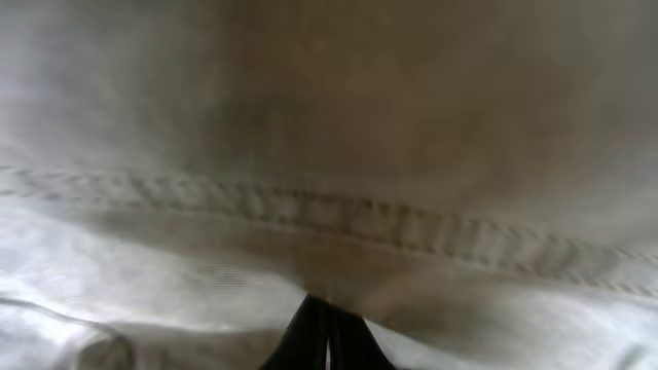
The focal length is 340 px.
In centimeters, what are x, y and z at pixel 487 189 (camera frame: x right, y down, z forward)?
(4.5, 0.1, 9.6)

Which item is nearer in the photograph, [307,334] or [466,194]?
[307,334]

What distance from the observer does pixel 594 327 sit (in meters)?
0.111

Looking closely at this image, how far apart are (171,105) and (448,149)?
78mm

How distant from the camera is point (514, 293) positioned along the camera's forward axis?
10.8 cm

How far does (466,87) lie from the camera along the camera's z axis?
0.268 feet

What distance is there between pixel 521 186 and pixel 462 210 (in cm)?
1.7

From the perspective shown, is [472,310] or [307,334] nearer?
[307,334]

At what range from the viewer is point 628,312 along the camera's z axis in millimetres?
106

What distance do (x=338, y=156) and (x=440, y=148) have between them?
0.028 m

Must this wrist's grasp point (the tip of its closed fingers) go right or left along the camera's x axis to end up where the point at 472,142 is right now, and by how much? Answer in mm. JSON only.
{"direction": "right", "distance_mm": 39}

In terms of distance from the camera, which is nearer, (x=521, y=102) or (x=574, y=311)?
(x=521, y=102)

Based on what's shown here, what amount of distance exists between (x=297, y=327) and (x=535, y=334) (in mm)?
93

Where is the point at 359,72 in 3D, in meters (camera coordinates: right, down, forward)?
(0.007, -0.028, 0.082)

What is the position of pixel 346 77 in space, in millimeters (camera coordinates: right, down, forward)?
(4, -27, 83)

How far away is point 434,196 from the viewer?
0.098 meters

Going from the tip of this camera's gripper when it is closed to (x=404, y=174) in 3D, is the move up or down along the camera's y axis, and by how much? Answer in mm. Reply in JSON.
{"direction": "up", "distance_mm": 37}

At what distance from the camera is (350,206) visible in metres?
0.101

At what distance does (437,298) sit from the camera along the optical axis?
109 millimetres

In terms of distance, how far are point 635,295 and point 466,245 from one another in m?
0.056

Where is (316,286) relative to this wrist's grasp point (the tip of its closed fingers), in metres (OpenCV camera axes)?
(-0.004, -0.002, 0.011)

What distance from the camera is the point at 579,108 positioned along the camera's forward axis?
0.265 ft

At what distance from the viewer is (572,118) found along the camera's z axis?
0.082m

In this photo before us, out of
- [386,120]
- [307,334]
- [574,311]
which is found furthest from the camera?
[574,311]

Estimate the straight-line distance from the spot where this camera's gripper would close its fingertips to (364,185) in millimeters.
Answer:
36

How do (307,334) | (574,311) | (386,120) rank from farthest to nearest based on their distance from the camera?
1. (574,311)
2. (386,120)
3. (307,334)
